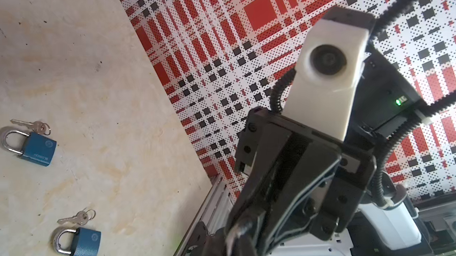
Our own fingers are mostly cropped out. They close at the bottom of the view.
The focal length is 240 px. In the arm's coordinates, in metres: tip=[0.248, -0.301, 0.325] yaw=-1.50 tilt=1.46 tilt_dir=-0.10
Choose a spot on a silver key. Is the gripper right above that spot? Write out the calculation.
Silver key: pixel (38, 126)
Where the gripper would land: below the image
Error right in the image ≈ -0.043 m
Error up in the image ≈ 0.229 m
Image right, in the arm's axes = (cos(yaw), sin(yaw)) = (cos(-1.50), sin(-1.50)) = (0.071, -0.997)
Image up, in the arm's axes = (-sin(yaw), cos(yaw)) = (0.997, 0.071)
Move = error right × image right + error up × image up = -0.043 × (0.071, -0.997) + 0.229 × (0.997, 0.071) = (0.225, 0.059) m
New position = tip + move = (0.248, -0.301) + (0.225, 0.059) = (0.473, -0.242) m
Length of the move = √(0.225² + 0.059²) = 0.233 m
Lined up (within 0.02 m)? 0.233 ≥ 0.02, so no
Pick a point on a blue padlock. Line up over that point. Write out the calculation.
Blue padlock: pixel (84, 245)
Where the gripper would land: below the image
Error right in the image ≈ 0.094 m
Error up in the image ≈ 0.117 m
Image right, in the arm's axes = (cos(yaw), sin(yaw)) = (cos(-1.50), sin(-1.50)) = (0.071, -0.997)
Image up, in the arm's axes = (-sin(yaw), cos(yaw)) = (0.997, 0.071)
Move = error right × image right + error up × image up = 0.094 × (0.071, -0.997) + 0.117 × (0.997, 0.071) = (0.123, -0.085) m
New position = tip + move = (0.248, -0.301) + (0.123, -0.085) = (0.371, -0.386) m
Length of the move = √(0.123² + (-0.085)²) = 0.150 m
Already lined up (within 0.02 m)? 0.150 ≥ 0.02, so no
